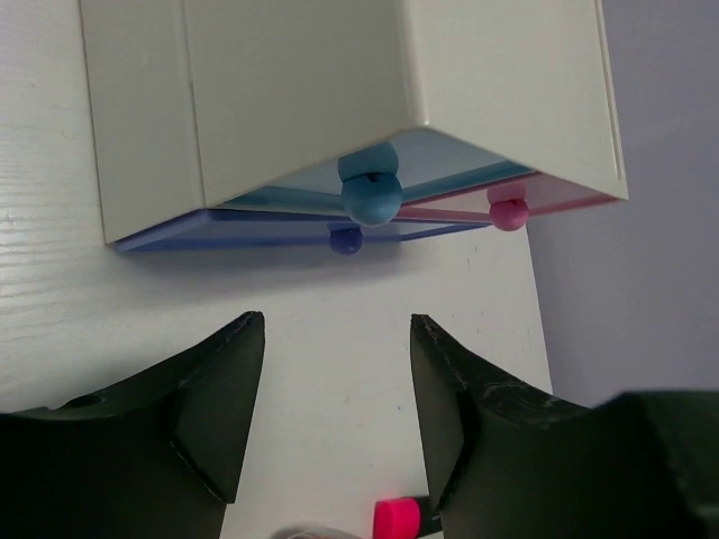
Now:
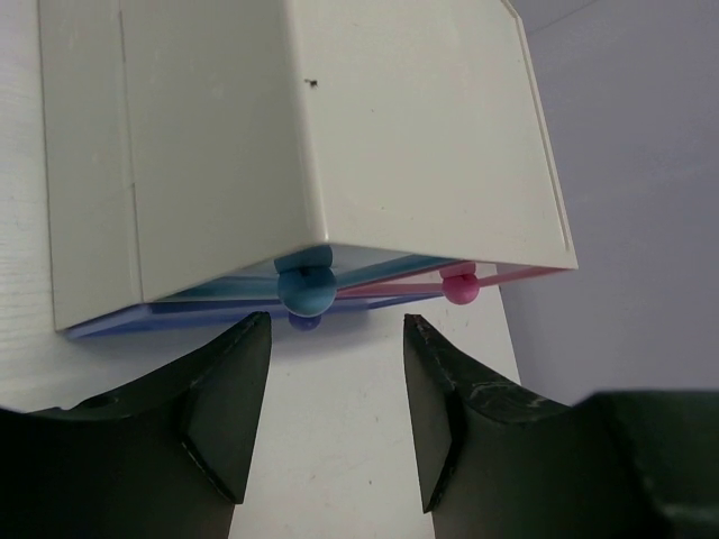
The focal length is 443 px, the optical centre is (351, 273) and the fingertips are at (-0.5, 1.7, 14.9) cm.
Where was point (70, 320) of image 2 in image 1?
[120, 233]
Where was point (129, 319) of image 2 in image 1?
[186, 228]
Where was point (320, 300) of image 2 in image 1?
[386, 208]
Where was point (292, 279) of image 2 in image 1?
[360, 184]
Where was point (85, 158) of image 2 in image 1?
[132, 61]
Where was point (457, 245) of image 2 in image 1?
[533, 153]
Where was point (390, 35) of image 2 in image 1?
out of view
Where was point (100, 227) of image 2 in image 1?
[152, 133]
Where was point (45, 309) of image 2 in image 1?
[94, 222]
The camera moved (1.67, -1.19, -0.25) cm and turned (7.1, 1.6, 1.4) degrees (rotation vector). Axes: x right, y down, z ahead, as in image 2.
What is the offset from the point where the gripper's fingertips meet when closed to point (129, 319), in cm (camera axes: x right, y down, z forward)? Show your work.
In image 1: (186, 228)
Lens distortion: small
With the camera's turn undone = (186, 228) rotated by (-7.1, -1.6, -1.4) degrees = (172, 287)
Shift in x = 172 - 129 = 43 px
Pixels from centre = 172 - 351 = -179 px
Depth = (focal length * move right - pixels from centre * move ahead) / shift = (443 * 1.67 - (-179) * (-0.25)) / 43 = (739.81 - 44.75) / 43 = 695.06 / 43 = 16.2 cm
Right of the camera = (x - centre x) * depth / focal length = (129 - 351) * 16.2 / 443 = -8.1 cm
Down from the camera = (y - centre y) * depth / focal length = (319 - 273) * 16.2 / 443 = 1.7 cm
Offset = (right, down, depth) - fingertips = (-8.1, 1.7, 16.2) - (-0.5, 1.7, 14.9) = (-7.6, 0.0, 1.3) cm
Between the fingers? no
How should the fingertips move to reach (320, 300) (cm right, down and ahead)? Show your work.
In image 1: (386, 208)
Lens distortion: small
With the camera's turn undone = (386, 208) rotated by (-7.1, -1.6, -1.4) degrees = (372, 263)
Shift in x = 372 - 320 = 52 px
Pixels from centre = 372 - 351 = 21 px
Depth = (focal length * move right - pixels from centre * move ahead) / shift = (443 * 1.67 - 21 * (-0.25)) / 52 = (739.81 - (-5.25)) / 52 = 745.06 / 52 = 14.3 cm
Right of the camera = (x - centre x) * depth / focal length = (320 - 351) * 14.3 / 443 = -1.0 cm
Down from the camera = (y - centre y) * depth / focal length = (300 - 273) * 14.3 / 443 = 0.9 cm
Offset = (right, down, depth) - fingertips = (-1.0, 0.9, 14.3) - (-0.5, 1.7, 14.9) = (-0.5, -0.8, -0.6) cm
Between the fingers? maybe
